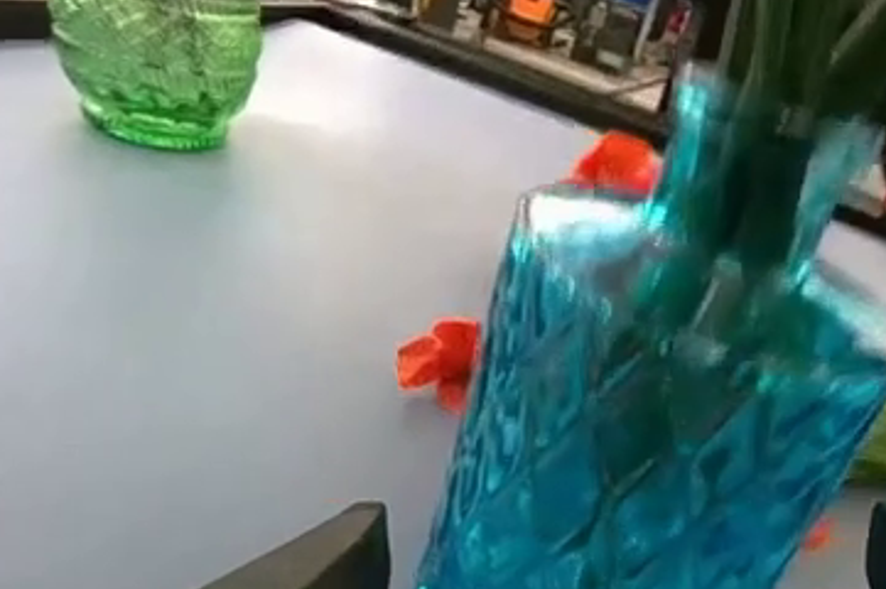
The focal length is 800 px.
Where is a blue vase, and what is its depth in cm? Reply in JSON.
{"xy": [688, 364], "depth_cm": 10.1}
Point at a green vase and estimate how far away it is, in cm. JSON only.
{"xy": [153, 8], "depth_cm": 28.5}
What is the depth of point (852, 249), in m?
0.489
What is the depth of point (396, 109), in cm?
45.5
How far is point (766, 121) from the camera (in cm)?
9.9
